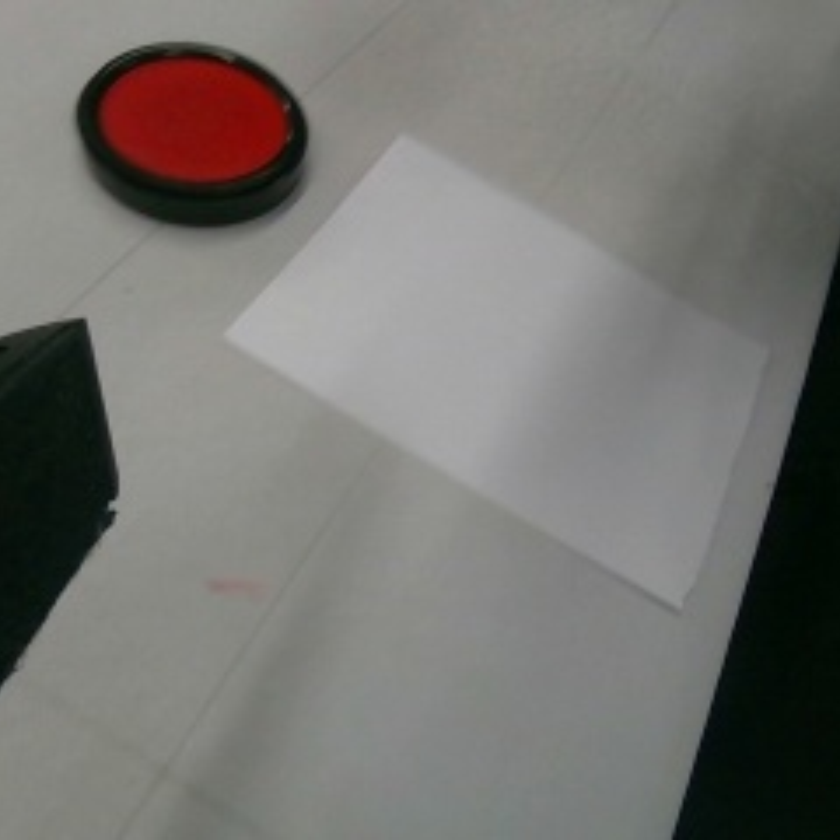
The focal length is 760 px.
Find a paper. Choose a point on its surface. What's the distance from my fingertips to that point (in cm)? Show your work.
Where the fingertips would meet: at (467, 387), depth ≈ 10.8 cm
Paper: at (453, 320), depth ≈ 23.5 cm
Forward = object depth − fingertip depth = 23.5 − 10.8 = 12.7 cm
Right of the fingertips ≈ 0.1 cm
Down from the fingertips ≈ -2.6 cm
Total distance = √(forward² + right² + down²) = √(12.7² + 0.1² + (-2.6)²) = 13.0 cm
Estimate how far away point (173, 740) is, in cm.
16.2
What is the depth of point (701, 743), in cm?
19.3
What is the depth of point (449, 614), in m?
0.190
